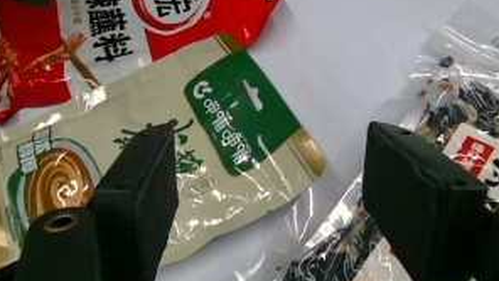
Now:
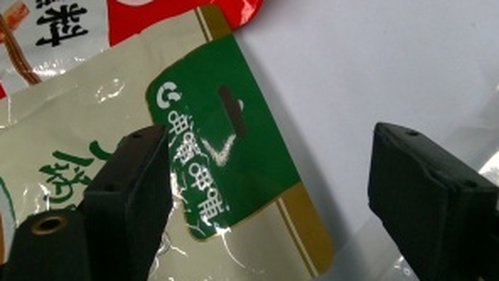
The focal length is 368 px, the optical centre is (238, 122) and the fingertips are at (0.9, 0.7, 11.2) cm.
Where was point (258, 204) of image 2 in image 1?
[273, 148]
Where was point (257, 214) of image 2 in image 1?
[272, 154]
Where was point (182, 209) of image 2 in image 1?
[219, 160]
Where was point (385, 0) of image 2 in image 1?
[339, 30]
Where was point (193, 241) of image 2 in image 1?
[229, 178]
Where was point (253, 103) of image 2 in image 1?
[266, 90]
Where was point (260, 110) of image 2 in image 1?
[270, 92]
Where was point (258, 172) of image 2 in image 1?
[272, 129]
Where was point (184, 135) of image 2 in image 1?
[217, 113]
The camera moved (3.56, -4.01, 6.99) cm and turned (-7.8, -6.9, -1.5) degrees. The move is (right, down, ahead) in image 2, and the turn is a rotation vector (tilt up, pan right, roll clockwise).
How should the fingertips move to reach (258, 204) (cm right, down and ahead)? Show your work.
Match in image 1: (273, 148)
Lens distortion: small
With the camera's turn undone = (273, 148) rotated by (7.8, 6.9, 1.5) degrees = (318, 99)
Disparity in y = 99 − 204 = -105 px
Pixels from centre = 99 − 122 = -23 px
Depth = (focal length × move down − pixels from centre × move ahead) ÷ disparity = (368 × (-4.01) − (-23) × 6.99) ÷ (-105) = (-1475.68 − (-160.77)) ÷ (-105) = -1314.91 ÷ (-105) = 12.5 cm
Right of the camera = (x − centre x) × depth ÷ focal length = (258 − 238) × 12.5 ÷ 368 = 0.7 cm
Down from the camera = (y − centre y) × depth ÷ focal length = (204 − 122) × 12.5 ÷ 368 = 2.8 cm
From the fingertips = (right, down, depth) − fingertips = (0.7, 2.8, 12.5) − (0.9, 0.7, 11.2) = (-0.2, 2.1, 1.3) cm
Is that point where the fingertips would close? no
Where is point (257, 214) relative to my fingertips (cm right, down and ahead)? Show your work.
Match in image 1: (272, 154)
Lens distortion: small
With the camera's turn undone = (272, 154) rotated by (7.8, 6.9, 1.5) degrees = (317, 105)
Disparity in y = 105 − 214 = -109 px
Pixels from centre = 105 − 122 = -17 px
Depth = (focal length × move down − pixels from centre × move ahead) ÷ disparity = (368 × (-4.01) − (-17) × 6.99) ÷ (-109) = (-1475.68 − (-118.83)) ÷ (-109) = -1356.85 ÷ (-109) = 12.4 cm
Right of the camera = (x − centre x) × depth ÷ focal length = (257 − 238) × 12.4 ÷ 368 = 0.6 cm
Down from the camera = (y − centre y) × depth ÷ focal length = (214 − 122) × 12.4 ÷ 368 = 3.1 cm
From the fingertips = (right, down, depth) − fingertips = (0.6, 3.1, 12.4) − (0.9, 0.7, 11.2) = (-0.3, 2.4, 1.2) cm
Is that point where the fingertips would close? no
